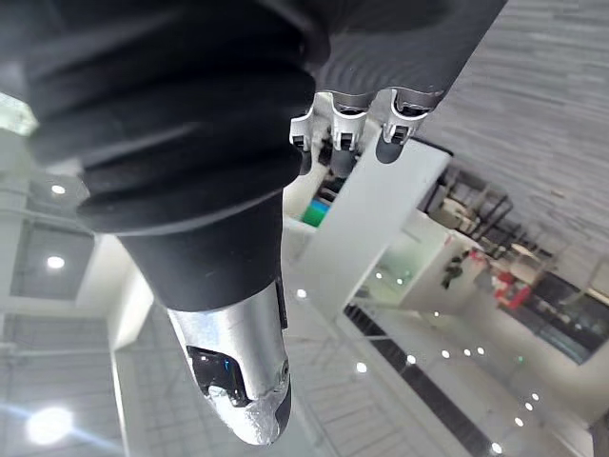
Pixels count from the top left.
In this photo, of the spot at (336, 82) and the spot at (43, 95), the one closer to the camera is the spot at (43, 95).
In this image, the depth of the spot at (216, 329) is roughly 9 centimetres.
The distance between the lens and the spot at (266, 18) is 5 centimetres.
